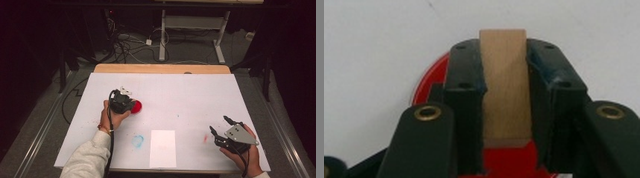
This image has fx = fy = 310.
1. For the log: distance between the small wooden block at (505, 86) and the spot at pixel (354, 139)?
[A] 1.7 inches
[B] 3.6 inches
[B] 3.6 inches
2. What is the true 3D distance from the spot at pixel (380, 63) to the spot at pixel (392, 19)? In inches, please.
1.2 inches
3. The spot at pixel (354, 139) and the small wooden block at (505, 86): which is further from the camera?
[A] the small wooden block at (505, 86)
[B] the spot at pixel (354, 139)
[B] the spot at pixel (354, 139)
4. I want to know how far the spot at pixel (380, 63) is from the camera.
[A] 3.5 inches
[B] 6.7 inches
[B] 6.7 inches
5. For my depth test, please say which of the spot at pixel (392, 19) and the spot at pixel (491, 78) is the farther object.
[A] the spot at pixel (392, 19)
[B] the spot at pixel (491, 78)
[A] the spot at pixel (392, 19)
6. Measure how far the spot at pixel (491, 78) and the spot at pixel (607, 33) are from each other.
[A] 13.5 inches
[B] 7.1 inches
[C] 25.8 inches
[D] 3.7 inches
[D] 3.7 inches
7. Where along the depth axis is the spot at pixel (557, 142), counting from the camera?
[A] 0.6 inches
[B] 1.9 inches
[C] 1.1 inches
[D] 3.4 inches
[D] 3.4 inches
